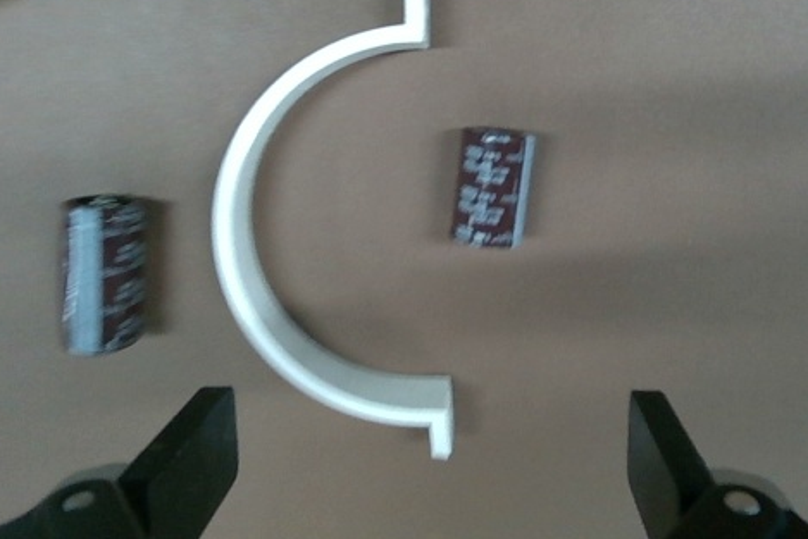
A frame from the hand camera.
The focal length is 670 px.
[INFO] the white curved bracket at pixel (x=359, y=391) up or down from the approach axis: down
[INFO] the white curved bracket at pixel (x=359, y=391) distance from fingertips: 13.1 cm
